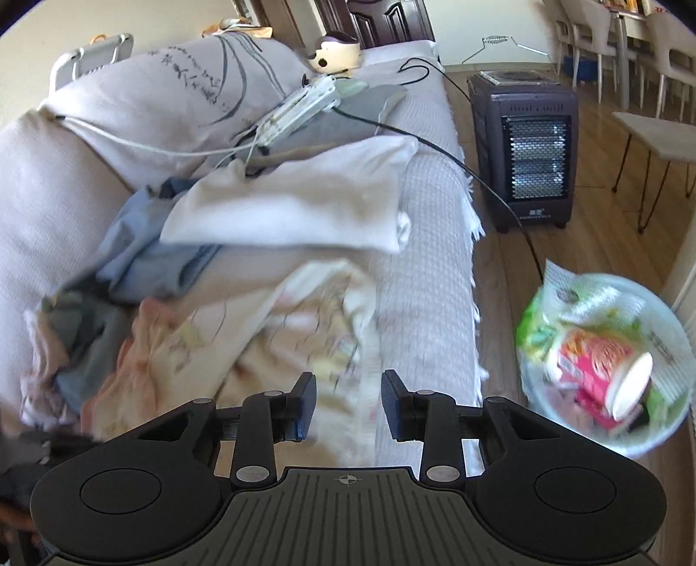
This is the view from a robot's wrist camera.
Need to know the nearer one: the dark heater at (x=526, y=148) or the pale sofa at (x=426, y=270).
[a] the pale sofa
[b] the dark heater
[a]
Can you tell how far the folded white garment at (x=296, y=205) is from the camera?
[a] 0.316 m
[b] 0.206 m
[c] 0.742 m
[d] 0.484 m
[a]
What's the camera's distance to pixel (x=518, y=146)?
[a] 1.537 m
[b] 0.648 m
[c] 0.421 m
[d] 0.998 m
[b]
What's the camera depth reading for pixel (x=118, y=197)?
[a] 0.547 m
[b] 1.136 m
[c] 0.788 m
[a]
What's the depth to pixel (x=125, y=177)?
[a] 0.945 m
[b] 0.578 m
[b]
